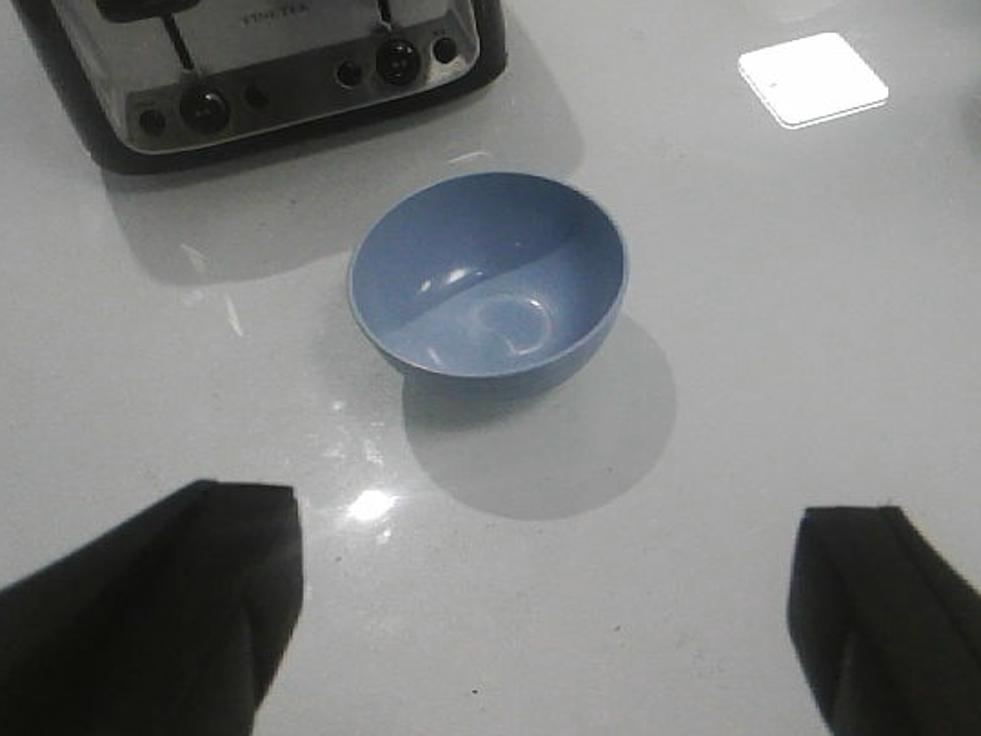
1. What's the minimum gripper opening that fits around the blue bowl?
131 mm
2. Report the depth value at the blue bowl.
481 mm
